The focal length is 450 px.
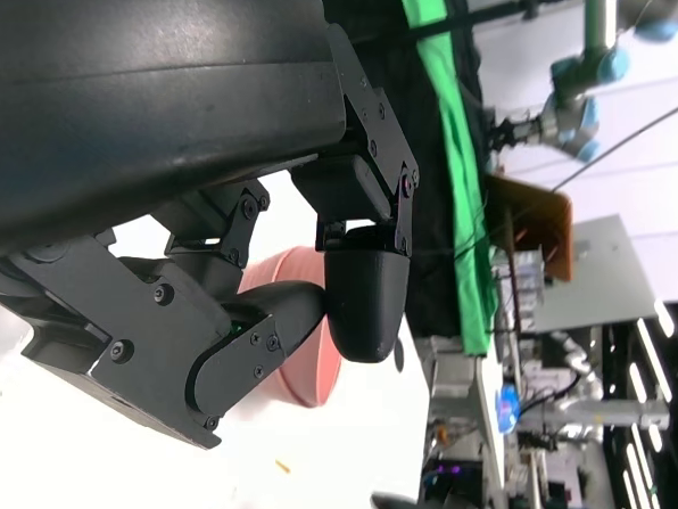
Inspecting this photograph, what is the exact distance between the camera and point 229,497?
0.310m

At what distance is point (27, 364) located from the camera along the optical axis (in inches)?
7.95

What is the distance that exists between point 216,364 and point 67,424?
0.164m

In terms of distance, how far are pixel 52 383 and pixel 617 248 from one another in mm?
1727

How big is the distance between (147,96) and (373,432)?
580 mm

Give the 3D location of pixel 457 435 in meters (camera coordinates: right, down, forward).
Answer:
(0.834, 1.270, 3.115)

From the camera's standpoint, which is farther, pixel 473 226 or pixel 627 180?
pixel 627 180

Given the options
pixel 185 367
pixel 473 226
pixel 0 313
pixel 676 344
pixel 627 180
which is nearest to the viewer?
pixel 185 367

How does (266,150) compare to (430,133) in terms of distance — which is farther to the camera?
(430,133)

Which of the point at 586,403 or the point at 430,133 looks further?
the point at 586,403

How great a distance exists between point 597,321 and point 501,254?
42.9 centimetres

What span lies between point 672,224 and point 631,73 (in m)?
0.789

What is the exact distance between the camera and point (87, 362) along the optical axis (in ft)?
0.248

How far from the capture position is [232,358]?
103 mm

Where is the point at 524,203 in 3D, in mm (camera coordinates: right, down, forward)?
(487, -134, 1162)

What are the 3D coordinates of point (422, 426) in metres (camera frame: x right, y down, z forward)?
(0.151, 0.310, 0.803)

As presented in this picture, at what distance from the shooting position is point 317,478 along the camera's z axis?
1.403 feet

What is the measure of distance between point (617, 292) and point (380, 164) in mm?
1566

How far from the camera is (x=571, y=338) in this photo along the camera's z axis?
2.654 m

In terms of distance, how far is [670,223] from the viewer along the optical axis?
2.140 metres

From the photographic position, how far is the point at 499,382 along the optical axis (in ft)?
5.338

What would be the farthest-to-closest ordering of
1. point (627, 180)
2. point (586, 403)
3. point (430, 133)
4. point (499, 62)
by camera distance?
1. point (586, 403)
2. point (627, 180)
3. point (499, 62)
4. point (430, 133)

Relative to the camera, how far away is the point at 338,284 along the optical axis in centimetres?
12.8
